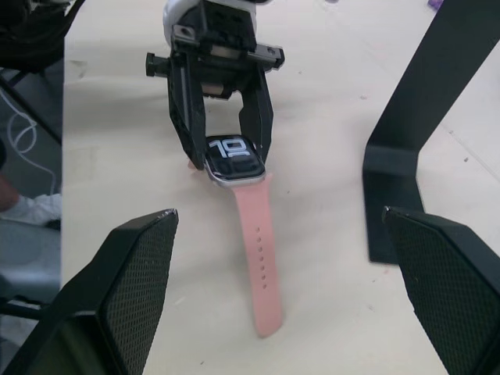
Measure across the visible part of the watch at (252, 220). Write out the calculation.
Actual size ≈ 12.9 cm
Opposite edges: (226, 135), (281, 311)
Size in the image = √((281 − 226)² + (311 − 135)²) = 184 px
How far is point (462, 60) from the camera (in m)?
0.223
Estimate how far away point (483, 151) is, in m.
0.330
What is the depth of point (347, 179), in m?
0.302
